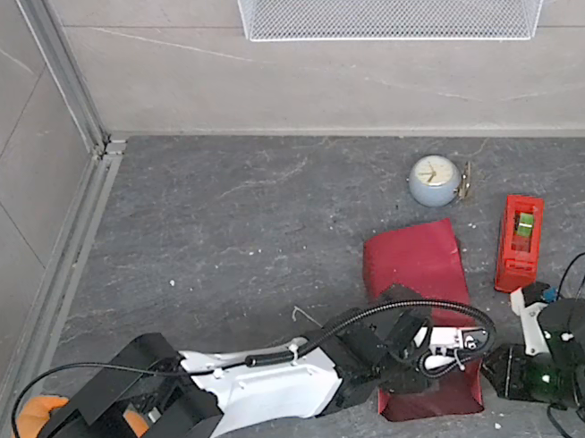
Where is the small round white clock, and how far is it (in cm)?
(434, 180), 110.8 cm
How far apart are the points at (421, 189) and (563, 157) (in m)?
0.285
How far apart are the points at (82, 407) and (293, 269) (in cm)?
57.1
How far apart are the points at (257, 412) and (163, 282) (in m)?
0.523
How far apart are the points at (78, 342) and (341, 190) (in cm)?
47.9
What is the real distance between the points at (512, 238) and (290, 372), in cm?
51.6
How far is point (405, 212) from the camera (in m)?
1.113
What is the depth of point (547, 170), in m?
1.179
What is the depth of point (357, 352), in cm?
69.3
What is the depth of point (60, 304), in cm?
102.5
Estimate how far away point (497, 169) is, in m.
1.183
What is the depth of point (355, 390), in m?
0.660
